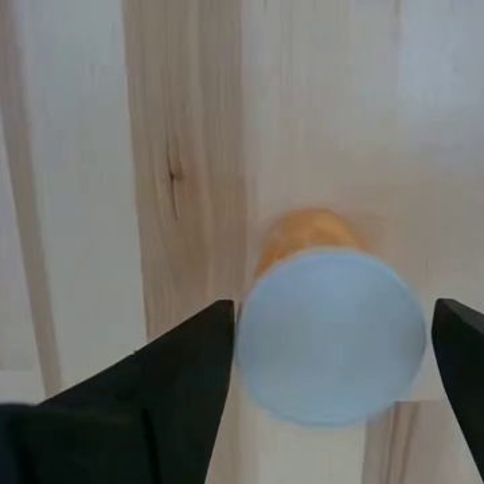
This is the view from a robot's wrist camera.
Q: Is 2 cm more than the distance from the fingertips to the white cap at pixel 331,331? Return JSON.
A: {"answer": true}
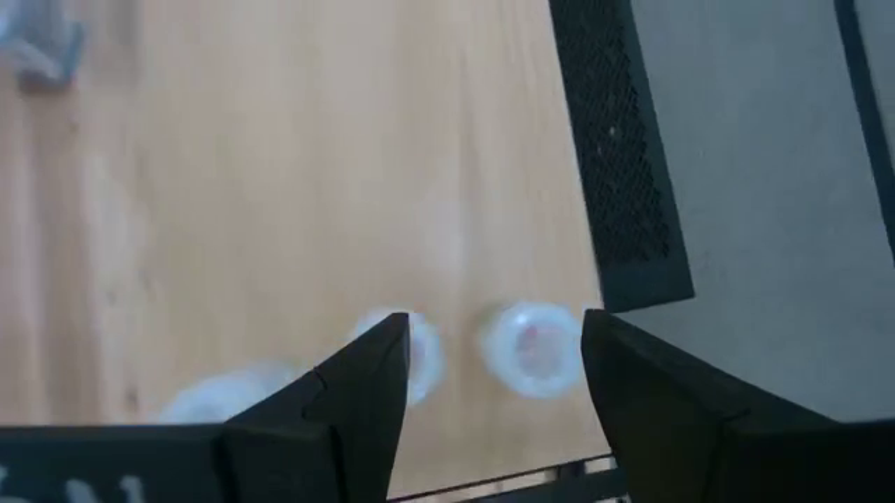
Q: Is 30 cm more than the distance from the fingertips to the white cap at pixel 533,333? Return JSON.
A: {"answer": true}
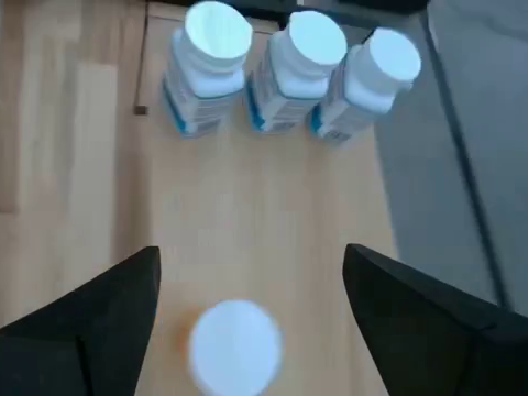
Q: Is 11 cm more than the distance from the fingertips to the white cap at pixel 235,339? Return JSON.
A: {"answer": true}
